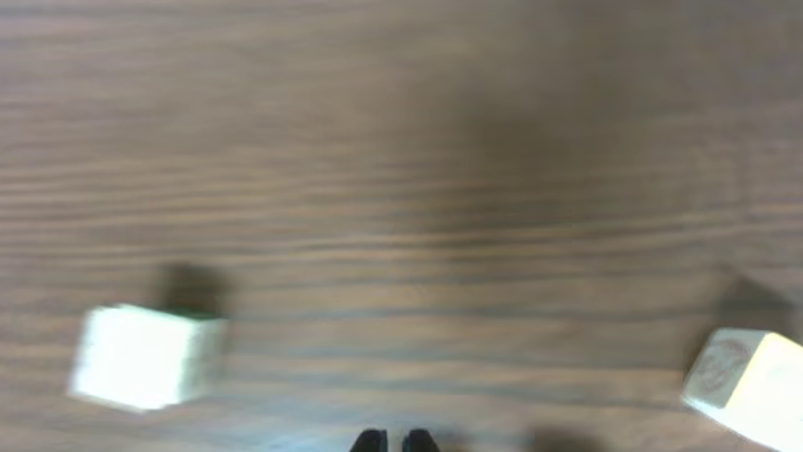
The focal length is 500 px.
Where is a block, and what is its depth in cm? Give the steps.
Pixel: (762, 384)
Endpoints: (744, 435), (792, 343)
Span in the image = sqrt((792 - 744)**2 + (435 - 343)**2) = 104 px
Real span ~ 3.2 cm
Distance from the camera = focal length * real span / span in the image = 500 * 3.2 / 104 = 15.4 cm
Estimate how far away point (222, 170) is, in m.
0.20
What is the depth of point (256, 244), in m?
0.20
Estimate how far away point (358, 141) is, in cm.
19.8
